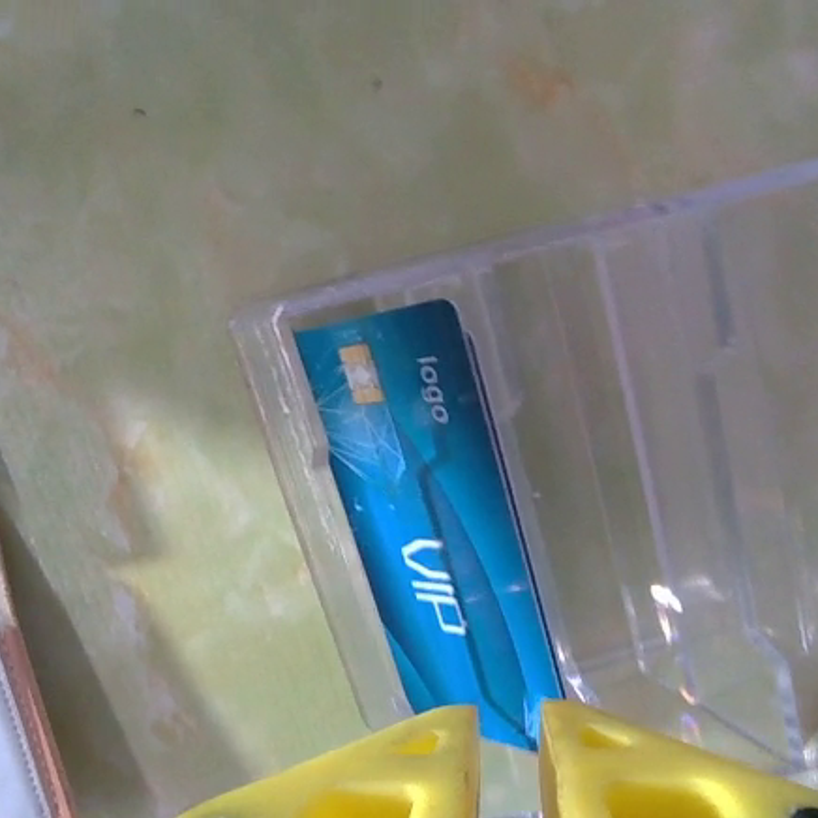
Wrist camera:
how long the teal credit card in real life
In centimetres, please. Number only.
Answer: 8.7
